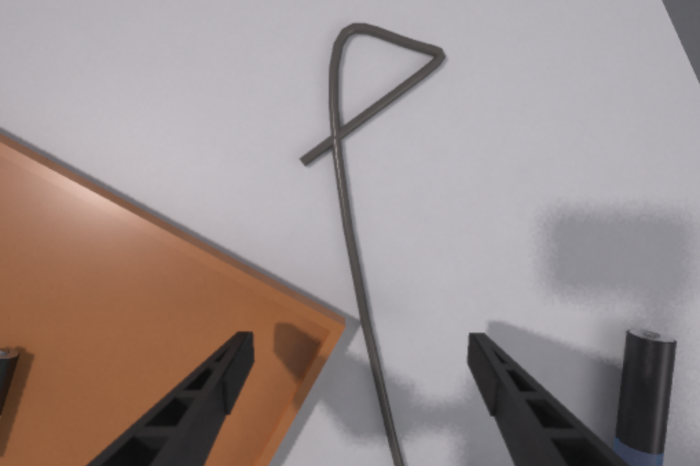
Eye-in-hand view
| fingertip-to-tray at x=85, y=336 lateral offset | Left by 11 centimetres. |
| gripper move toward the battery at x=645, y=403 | Right by 12 centimetres, then down by 3 centimetres, then forward by 1 centimetre. |
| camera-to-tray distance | 17 centimetres. |
